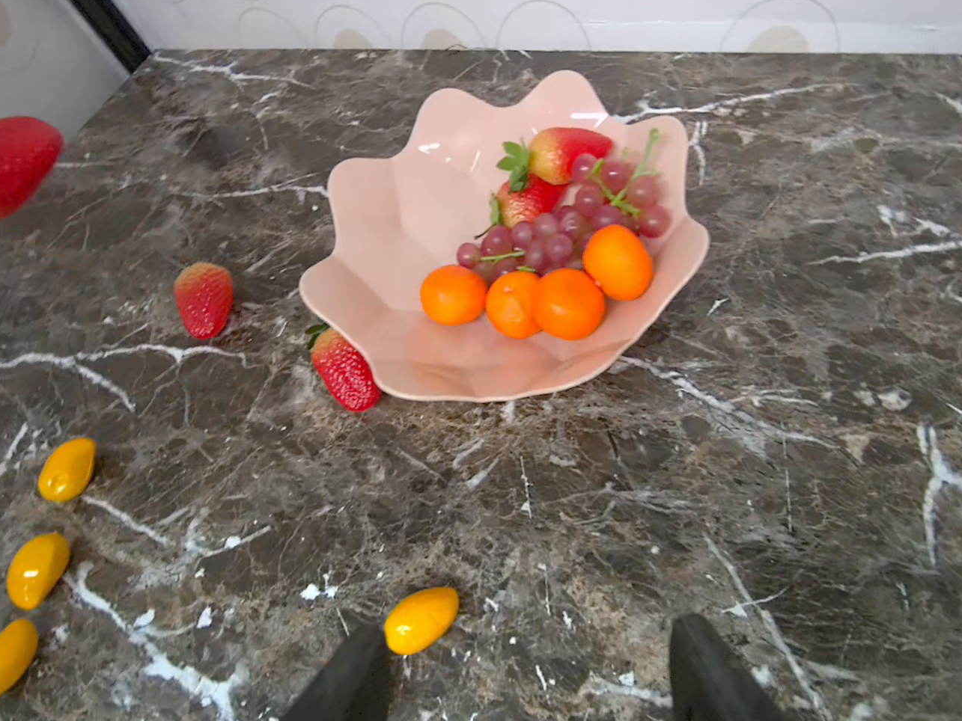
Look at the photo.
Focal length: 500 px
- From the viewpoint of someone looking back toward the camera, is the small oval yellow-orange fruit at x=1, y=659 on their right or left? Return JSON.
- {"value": "right"}
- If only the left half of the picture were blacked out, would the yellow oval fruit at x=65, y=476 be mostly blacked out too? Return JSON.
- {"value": "yes"}
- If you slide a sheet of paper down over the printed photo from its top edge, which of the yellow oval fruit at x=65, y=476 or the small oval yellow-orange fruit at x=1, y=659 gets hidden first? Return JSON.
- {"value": "the yellow oval fruit"}
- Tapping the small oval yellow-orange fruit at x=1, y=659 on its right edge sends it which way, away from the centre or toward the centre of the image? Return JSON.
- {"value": "away from the centre"}
